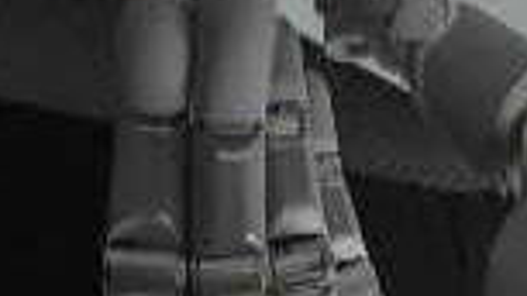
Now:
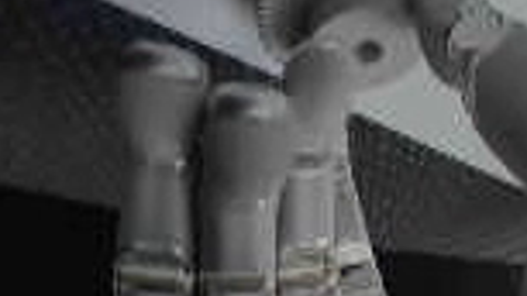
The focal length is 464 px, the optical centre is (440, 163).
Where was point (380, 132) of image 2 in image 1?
out of view
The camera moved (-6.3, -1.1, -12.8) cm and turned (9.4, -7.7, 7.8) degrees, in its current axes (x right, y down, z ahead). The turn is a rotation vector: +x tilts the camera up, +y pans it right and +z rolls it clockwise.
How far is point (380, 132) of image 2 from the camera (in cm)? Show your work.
In image 1: out of view, so can't triangulate
Estimated depth ~ 22.8 cm
